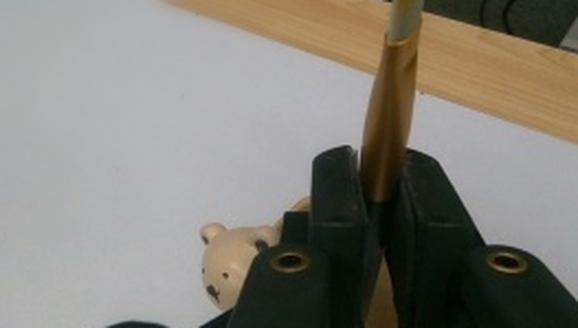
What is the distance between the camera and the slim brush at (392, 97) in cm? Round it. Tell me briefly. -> 9 centimeters, roughly.
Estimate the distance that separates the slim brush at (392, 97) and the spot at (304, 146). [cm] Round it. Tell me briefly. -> Close to 20 centimeters.
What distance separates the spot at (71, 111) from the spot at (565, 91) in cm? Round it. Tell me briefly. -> About 34 centimeters, straight-line.
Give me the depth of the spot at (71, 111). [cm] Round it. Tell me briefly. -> Estimated at 35 centimeters.
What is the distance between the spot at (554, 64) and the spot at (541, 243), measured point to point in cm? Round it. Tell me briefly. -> roughly 16 centimeters
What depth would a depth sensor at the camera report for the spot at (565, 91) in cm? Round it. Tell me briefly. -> That's 30 centimeters.
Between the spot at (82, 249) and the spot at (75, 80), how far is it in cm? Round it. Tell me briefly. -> They're about 15 centimeters apart.
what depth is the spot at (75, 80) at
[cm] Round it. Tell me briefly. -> Roughly 37 centimeters from the viewpoint.
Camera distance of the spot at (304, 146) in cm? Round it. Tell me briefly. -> The spot at (304, 146) sits about 29 centimeters away.
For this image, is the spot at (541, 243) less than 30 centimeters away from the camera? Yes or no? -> Yes.
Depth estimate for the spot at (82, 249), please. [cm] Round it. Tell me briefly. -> About 28 centimeters from the camera.
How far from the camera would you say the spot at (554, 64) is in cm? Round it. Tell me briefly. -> Depth: 32 centimeters.
